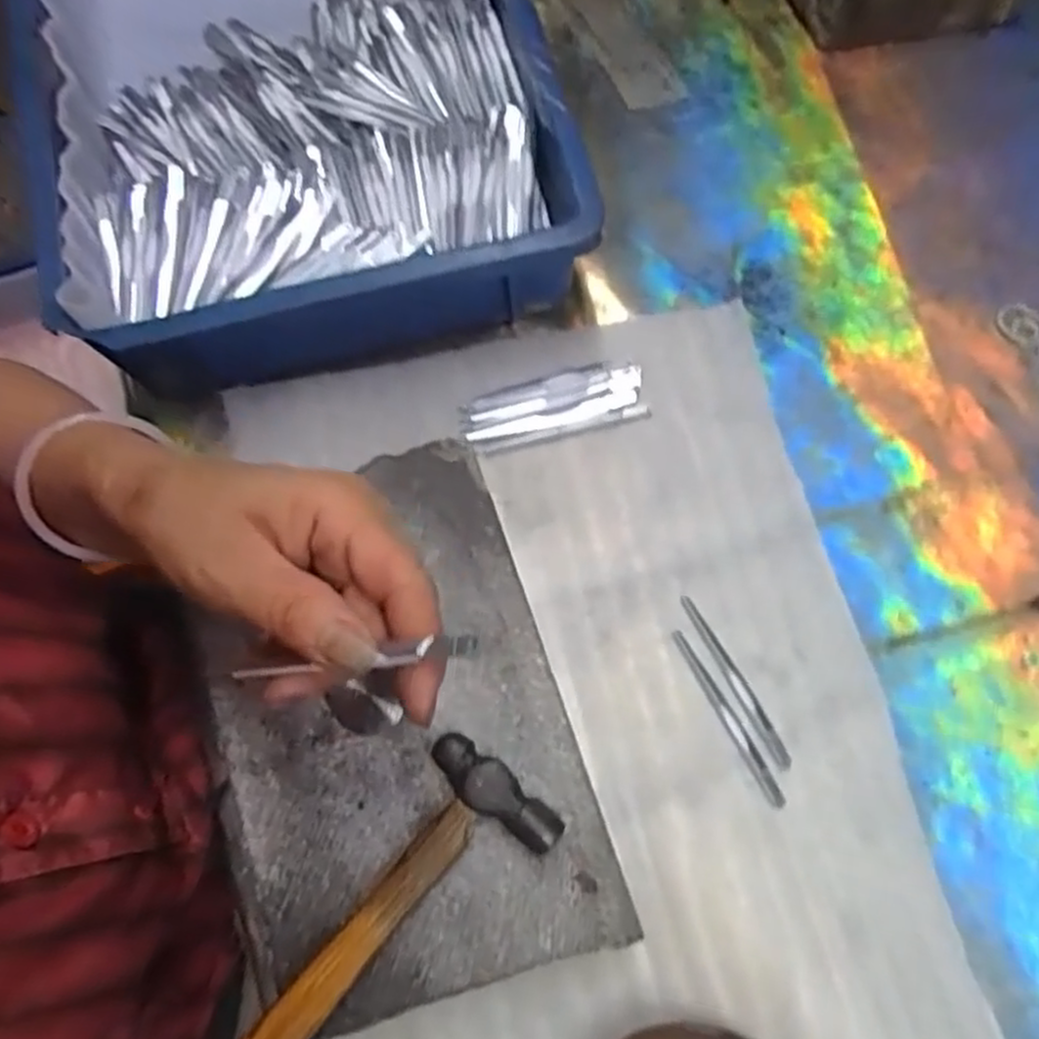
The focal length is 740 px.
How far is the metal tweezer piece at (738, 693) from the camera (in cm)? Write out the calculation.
Opposite edges: (682, 597), (789, 768)
Physical span: about 10.8 cm
Span in pixels = sqrt((789 - 682)^2 + (768 - 597)^2) = 202 px
Distance = focal length * physical span / span in pixels = 740 * 10.8 / 202 = 39.6 cm
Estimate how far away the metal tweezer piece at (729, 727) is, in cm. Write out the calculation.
Opposite edges: (677, 629), (781, 807)
Physical span: about 10.8 cm
Span in pixels = sqrt((781 - 677)^2 + (807 - 629)^2) = 206 px
Distance = focal length * physical span / span in pixels = 740 * 10.8 / 206 = 38.8 cm
